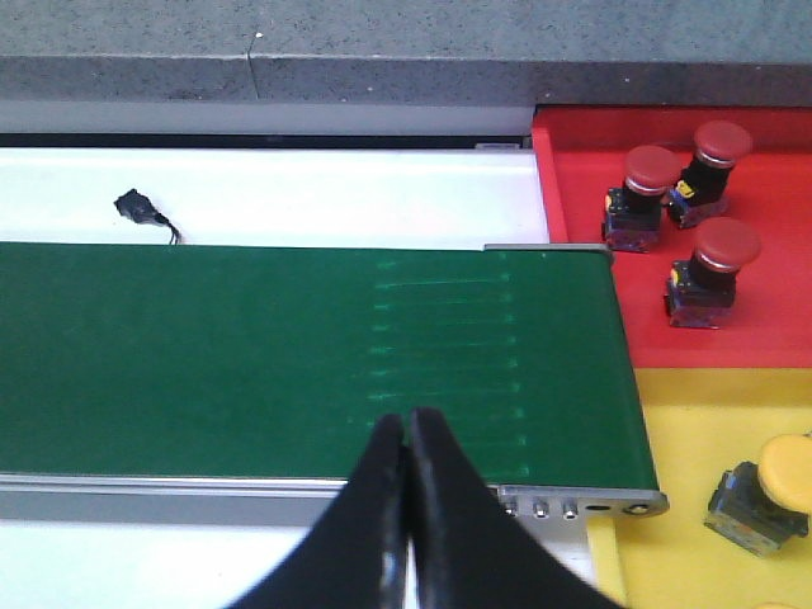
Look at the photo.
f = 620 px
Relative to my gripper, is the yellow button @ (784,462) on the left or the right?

Right

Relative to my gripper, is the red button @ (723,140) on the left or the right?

Right

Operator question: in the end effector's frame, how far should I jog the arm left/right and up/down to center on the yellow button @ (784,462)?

Right: 17.4 centimetres; down: 10.8 centimetres

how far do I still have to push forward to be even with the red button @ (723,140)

34.7 centimetres

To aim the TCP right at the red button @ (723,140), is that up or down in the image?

Up

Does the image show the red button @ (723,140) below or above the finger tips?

Above

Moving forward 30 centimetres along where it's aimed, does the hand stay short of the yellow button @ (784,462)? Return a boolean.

False

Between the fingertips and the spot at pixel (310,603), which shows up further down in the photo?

The spot at pixel (310,603)

